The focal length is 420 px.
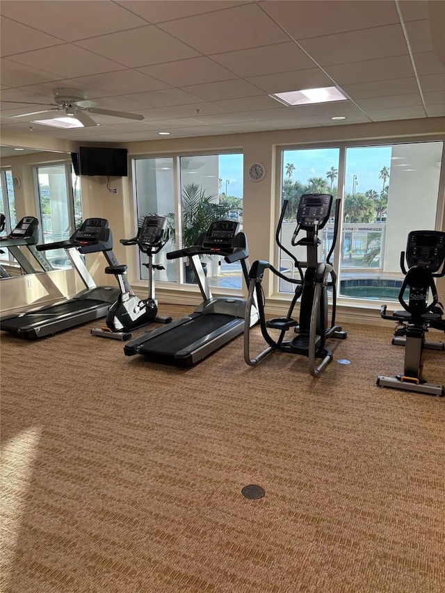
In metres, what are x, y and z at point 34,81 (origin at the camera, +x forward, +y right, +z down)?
(3.51, -1.56, -1.78)

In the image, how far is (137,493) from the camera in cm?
252

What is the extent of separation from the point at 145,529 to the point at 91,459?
79 cm

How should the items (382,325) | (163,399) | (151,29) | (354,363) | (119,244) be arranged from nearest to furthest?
(151,29), (163,399), (354,363), (382,325), (119,244)

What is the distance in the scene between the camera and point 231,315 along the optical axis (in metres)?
5.68

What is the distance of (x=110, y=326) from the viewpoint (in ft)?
17.5

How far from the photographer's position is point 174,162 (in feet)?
22.9

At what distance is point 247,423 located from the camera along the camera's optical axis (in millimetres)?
3287

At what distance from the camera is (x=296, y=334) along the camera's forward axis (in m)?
5.39

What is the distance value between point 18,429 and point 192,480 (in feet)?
4.92

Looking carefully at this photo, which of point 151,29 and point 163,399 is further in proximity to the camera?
point 163,399

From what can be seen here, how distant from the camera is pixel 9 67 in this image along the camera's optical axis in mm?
3131

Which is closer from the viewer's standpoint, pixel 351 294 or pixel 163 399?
pixel 163 399

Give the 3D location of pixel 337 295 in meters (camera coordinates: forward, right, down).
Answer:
(6.24, 1.69, -0.01)

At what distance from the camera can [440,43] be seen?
7.41 ft

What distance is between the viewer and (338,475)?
8.71ft

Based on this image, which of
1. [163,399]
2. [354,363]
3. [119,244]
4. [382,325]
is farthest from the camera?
[119,244]

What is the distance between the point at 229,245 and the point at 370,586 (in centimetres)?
376

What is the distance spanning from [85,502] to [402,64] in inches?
141

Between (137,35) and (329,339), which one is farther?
(329,339)

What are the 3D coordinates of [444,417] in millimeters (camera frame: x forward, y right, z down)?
(3334, 1744, 950)

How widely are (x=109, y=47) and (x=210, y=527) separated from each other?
9.64 ft

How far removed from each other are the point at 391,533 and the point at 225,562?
0.87 metres
